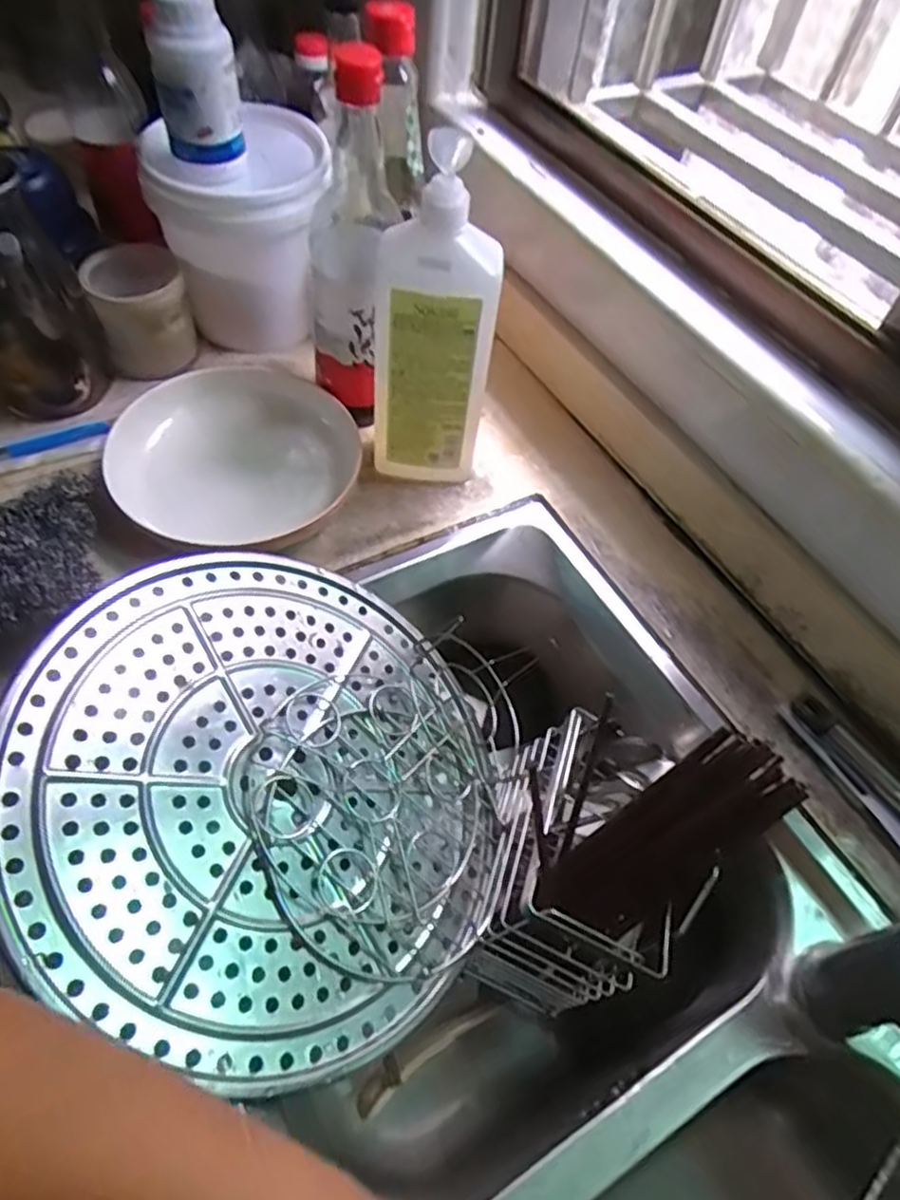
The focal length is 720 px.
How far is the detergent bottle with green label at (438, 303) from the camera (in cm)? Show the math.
Edge pixels: (456, 128), (416, 481)
Actual span ≈ 26.5 cm
Apparent span = √((456 - 416)² + (481 - 128)²) = 355 px
Distance from the camera = focal length · actual span / apparent span = 720 · 26.5 / 355 = 53.7 cm
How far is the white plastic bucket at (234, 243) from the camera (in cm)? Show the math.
Edge pixels: (245, 103), (245, 353)
Actual span ≈ 23.3 cm
Apparent span = 353 - 103 = 250 px
Distance from the camera = focal length · actual span / apparent span = 720 · 23.3 / 250 = 67.1 cm
